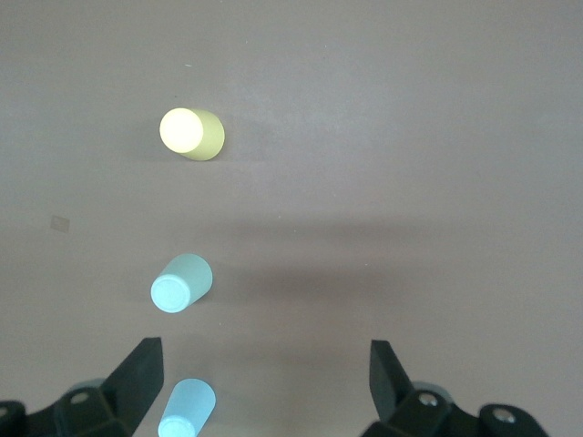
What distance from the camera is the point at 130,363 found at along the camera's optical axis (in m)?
0.126

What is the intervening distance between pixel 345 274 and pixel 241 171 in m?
0.227

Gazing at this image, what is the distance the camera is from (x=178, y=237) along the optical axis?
55.7 centimetres

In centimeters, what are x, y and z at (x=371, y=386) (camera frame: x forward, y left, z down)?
(15.0, -3.3, 7.2)

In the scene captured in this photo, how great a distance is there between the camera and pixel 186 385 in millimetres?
581

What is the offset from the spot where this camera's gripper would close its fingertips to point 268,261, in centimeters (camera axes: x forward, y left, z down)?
(39.3, 2.9, 0.6)

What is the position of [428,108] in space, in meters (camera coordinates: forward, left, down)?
(0.512, -0.197, -0.162)

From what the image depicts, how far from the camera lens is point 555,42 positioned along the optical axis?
19.39 inches

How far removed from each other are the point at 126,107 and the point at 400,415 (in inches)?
22.15

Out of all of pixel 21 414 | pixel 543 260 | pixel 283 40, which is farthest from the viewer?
pixel 543 260

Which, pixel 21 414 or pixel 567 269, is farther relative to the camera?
pixel 567 269

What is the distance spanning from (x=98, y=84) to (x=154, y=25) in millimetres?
122

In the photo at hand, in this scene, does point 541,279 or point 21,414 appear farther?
point 541,279

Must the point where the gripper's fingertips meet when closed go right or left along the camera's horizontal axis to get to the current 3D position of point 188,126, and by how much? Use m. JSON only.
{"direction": "left", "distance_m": 0.123}

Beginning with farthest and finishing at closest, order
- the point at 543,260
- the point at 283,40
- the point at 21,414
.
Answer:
the point at 543,260
the point at 283,40
the point at 21,414

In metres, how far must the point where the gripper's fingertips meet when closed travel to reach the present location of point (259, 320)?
0.425

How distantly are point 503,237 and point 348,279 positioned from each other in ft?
0.804

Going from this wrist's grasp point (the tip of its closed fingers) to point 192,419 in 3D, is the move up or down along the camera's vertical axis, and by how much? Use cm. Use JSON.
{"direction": "down", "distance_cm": 23.1}

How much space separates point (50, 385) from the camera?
0.606m

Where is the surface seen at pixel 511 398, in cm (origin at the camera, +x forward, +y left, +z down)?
(57.5, -35.9, 29.4)

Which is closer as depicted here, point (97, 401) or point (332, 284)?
point (97, 401)

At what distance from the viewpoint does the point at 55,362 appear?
1.967 feet

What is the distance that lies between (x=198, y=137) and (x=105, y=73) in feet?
0.684

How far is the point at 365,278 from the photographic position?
55.5 cm

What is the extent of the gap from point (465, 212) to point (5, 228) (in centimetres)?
72.9

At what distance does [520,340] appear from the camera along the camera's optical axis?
1.835 ft

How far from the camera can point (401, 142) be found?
521 millimetres
